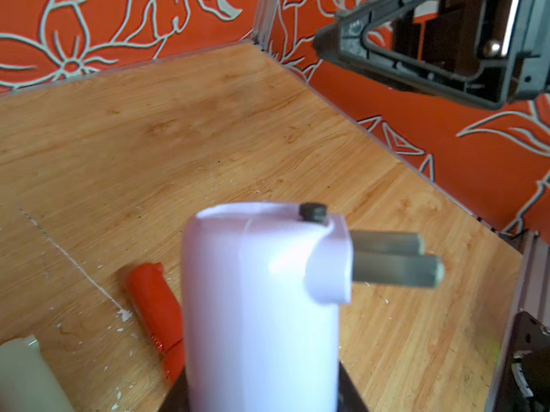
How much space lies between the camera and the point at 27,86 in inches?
17.32

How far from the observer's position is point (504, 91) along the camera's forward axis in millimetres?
152

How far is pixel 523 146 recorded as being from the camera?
1.867 ft

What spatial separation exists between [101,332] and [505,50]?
364 mm

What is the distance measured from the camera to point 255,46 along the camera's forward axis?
2.454 feet

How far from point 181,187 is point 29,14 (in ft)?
0.966

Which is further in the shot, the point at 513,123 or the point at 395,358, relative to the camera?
the point at 513,123

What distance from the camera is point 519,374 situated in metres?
0.392

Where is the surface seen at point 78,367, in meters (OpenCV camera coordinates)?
(-0.179, 0.137, 0.267)

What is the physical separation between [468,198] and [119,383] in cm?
70.5

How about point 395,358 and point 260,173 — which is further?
point 260,173

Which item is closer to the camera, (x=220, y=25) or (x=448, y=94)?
(x=448, y=94)

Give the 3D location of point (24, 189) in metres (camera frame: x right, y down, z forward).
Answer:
(-0.300, -0.019, 0.349)

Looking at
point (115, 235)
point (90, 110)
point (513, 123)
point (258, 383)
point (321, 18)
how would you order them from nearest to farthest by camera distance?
point (258, 383) → point (115, 235) → point (90, 110) → point (513, 123) → point (321, 18)

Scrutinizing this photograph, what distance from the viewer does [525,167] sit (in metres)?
0.583

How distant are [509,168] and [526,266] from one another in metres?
0.175

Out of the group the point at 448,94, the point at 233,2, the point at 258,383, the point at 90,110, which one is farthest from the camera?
the point at 233,2

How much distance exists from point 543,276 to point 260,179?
1.691 ft

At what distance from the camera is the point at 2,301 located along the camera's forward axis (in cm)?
27.8

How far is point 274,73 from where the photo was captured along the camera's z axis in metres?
0.686

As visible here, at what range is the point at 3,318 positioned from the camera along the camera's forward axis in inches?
10.66

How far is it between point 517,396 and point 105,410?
463 mm

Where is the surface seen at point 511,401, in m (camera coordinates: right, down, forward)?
(0.283, 0.221, 0.375)
